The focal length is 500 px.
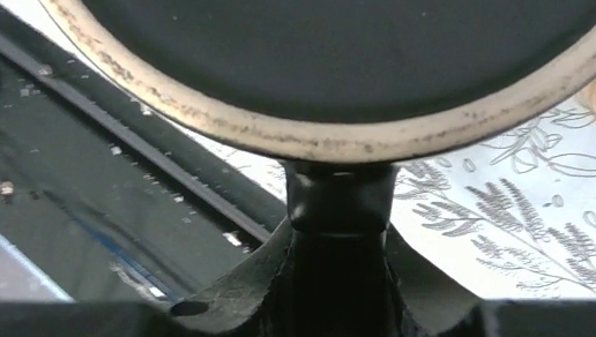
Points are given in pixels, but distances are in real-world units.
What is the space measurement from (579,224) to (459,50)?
0.480 feet

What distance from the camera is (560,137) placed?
0.561 ft

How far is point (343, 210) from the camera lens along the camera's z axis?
0.090 meters

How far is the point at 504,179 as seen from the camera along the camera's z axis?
0.185m

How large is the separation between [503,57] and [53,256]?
0.346m

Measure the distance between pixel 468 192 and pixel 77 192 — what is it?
0.235 m

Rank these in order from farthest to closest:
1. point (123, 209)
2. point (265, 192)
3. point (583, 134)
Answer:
1. point (123, 209)
2. point (265, 192)
3. point (583, 134)

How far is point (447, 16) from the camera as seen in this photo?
0.195ft

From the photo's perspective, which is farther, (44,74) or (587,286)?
(44,74)

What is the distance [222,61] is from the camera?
6.3cm

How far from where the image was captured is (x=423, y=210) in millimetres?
205

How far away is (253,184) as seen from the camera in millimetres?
249

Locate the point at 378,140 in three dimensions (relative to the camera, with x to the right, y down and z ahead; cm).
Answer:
(1.0, -0.4, 6.2)

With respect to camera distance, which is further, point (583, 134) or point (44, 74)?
point (44, 74)

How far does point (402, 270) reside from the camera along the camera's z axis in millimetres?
91

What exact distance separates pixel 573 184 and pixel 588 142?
0.053ft

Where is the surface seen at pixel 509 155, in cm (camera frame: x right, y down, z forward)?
(8.0, -0.5, 18.2)

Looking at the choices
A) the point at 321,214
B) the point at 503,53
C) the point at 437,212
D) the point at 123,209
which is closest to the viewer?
the point at 503,53

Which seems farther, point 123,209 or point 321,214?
point 123,209

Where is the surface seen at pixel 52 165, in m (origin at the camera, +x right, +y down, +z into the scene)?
(-0.151, -0.002, 0.322)

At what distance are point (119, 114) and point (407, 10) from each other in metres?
0.254

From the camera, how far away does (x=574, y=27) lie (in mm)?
59

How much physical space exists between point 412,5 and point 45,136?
309 mm
